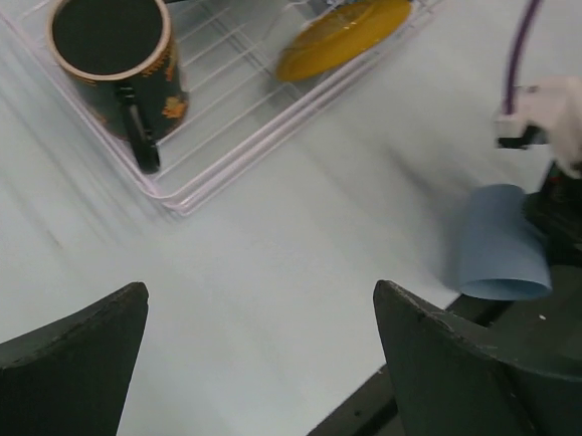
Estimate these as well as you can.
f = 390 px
<question>If each half of the frame held a separate inventory, which half's inventory, left or right, would be missing the dark mug?</question>
<answer>right</answer>
<question>Suppose the dark mug stays put and the cup gets nudged away from it. Seen from the camera, does the cup slide left or right?</question>
<answer>right</answer>
<question>Which way should the camera turn, right or left, for the cup to still be visible after whatever is at the centre of the current view has left the frame?</question>
<answer>right</answer>
<question>Sorting the cup and the dark mug by pixel row counted from the top, largest first, which ends up first in the list: the cup or the dark mug?</question>
<answer>the cup</answer>
